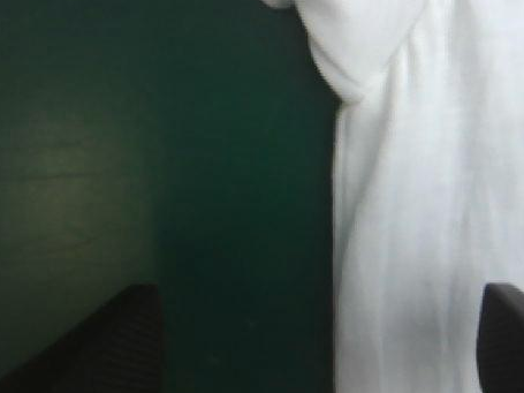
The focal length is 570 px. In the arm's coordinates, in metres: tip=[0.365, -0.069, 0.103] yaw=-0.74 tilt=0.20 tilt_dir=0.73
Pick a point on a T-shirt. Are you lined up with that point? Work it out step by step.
T-shirt: at (509, 65)
Going straight down, the gripper lands at: (323, 287)
Offset right in the picture: about 0.045 m
Offset up in the picture: about 0.053 m
Picture right, in the arm's axes = (cos(yaw), sin(yaw)) = (cos(-0.74), sin(-0.74)) = (0.738, -0.674)
Picture up, in the arm's axes = (-sin(yaw), cos(yaw)) = (0.674, 0.738)
Move = offset right * picture right + offset up * picture up = 0.045 * (0.738, -0.674) + 0.053 * (0.674, 0.738) = (0.069, 0.009) m
Target = tip + move = (0.365, -0.069) + (0.069, 0.009) = (0.434, -0.060) m
Distance to move = sqrt(0.069^2 + 0.009^2) = 0.070 m
Lined up (within 0.02 m)? 0.070 >= 0.02, so no
